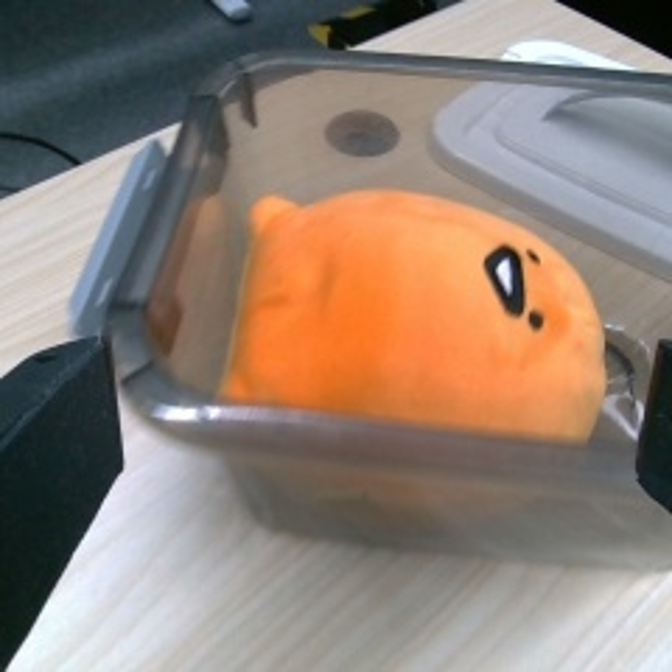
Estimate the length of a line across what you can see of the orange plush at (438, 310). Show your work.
Physical size ~ 12.4 cm
Edge pixels: (246, 286), (601, 332)
Size in pixels = sqrt((601 - 246)**2 + (332 - 286)**2) = 358 px
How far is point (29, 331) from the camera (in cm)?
31.2
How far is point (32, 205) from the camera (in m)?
0.37
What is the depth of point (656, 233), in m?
0.35
